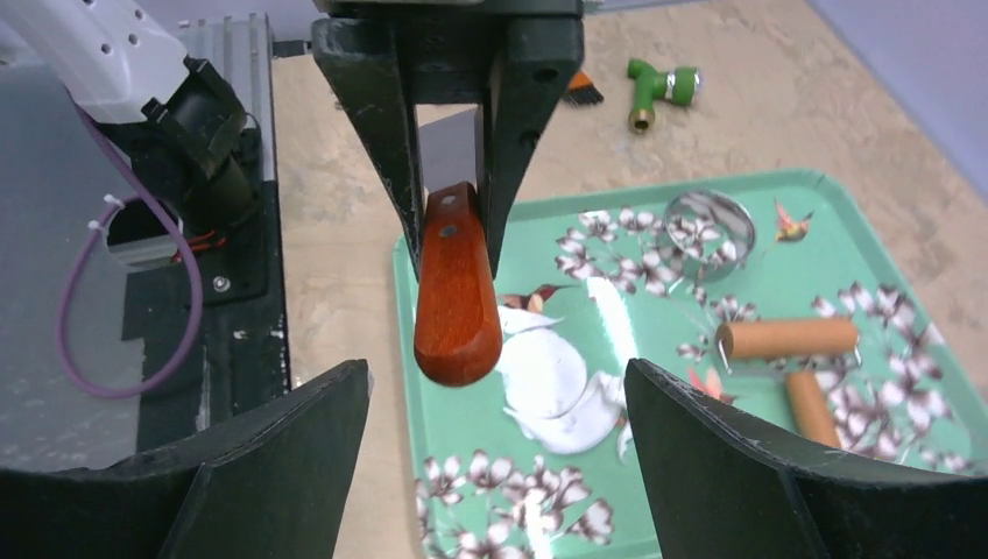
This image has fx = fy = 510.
Suppose the robot spins its wrist half a turn around the camera's viewing axis. Would the wooden roller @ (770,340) then appear left or right of the wooden handle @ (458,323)?
=> left
If I put my fingers on the left side of the wooden roller, from the camera's view, are they between the wooden roller and the wooden handle?
=> yes
If a point cloud filter discards everything beyond a cutoff distance, which of the wooden roller or the wooden handle could survive while the other is cut?
=> the wooden handle
